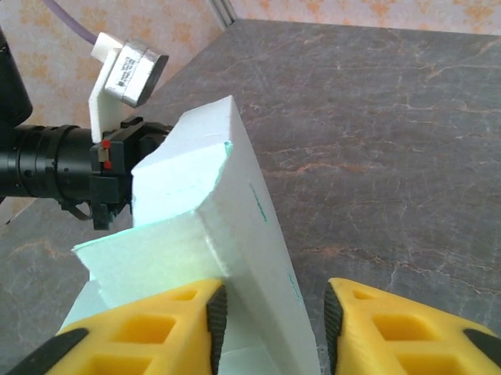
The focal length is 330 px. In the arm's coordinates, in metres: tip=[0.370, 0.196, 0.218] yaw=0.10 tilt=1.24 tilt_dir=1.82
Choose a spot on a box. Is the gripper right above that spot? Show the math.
Box: pixel (228, 207)
Going straight down, the gripper lands: below the image
Offset right in the image ≈ -0.008 m
Offset up in the image ≈ 0.021 m
Image right, in the arm's axes = (cos(yaw), sin(yaw)) = (cos(0.10), sin(0.10)) = (0.995, 0.100)
Image up, in the arm's axes = (-sin(yaw), cos(yaw)) = (-0.100, 0.995)
Move = offset right · image right + offset up · image up = -0.008 · (0.995, 0.100) + 0.021 · (-0.100, 0.995) = (-0.010, 0.020) m
Goal = tip + move = (0.370, 0.196) + (-0.010, 0.020) = (0.360, 0.216) m
Distance to move = √((-0.010)² + 0.020²) = 0.022 m
Lined up (within 0.02 m)? 0.022 ≥ 0.02, so no
